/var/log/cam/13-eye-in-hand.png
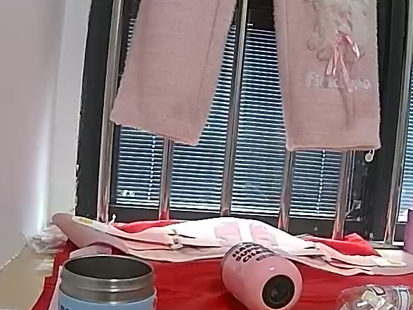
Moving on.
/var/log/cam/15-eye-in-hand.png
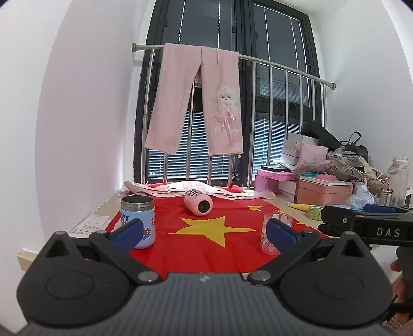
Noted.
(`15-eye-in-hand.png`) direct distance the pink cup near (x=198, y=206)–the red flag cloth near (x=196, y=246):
22.4 centimetres.
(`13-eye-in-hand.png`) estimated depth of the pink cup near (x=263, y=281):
66.6 centimetres.
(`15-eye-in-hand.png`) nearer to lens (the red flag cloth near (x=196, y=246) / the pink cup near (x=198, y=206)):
The red flag cloth.
